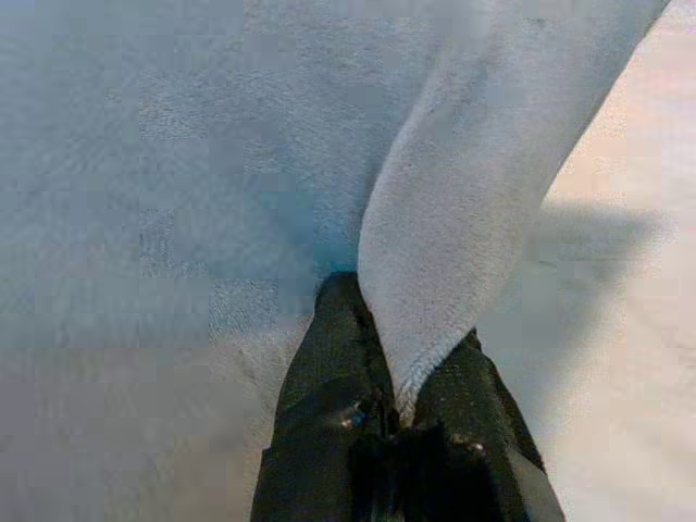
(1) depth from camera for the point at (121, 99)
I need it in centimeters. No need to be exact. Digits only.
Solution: 8
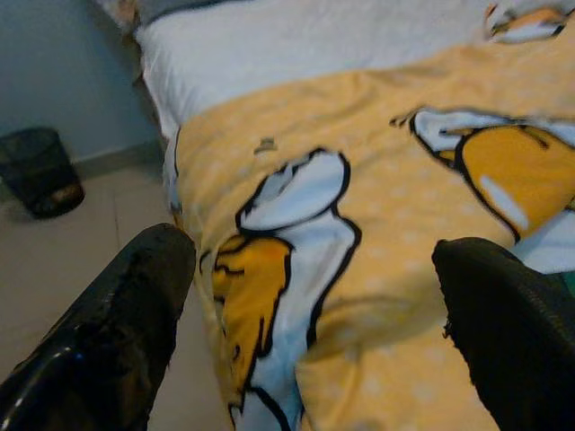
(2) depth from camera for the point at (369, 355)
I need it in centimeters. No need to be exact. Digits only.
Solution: 21
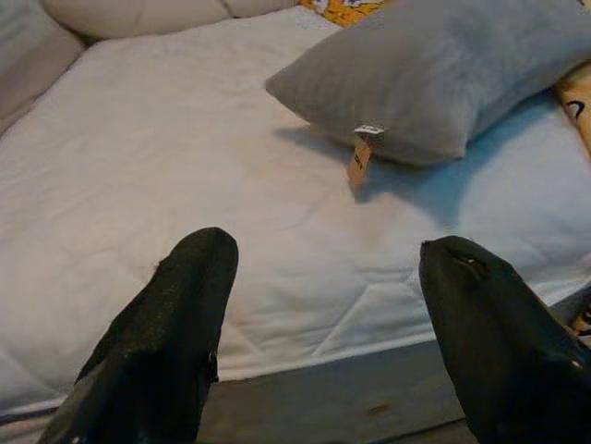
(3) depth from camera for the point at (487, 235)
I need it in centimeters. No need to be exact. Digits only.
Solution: 38
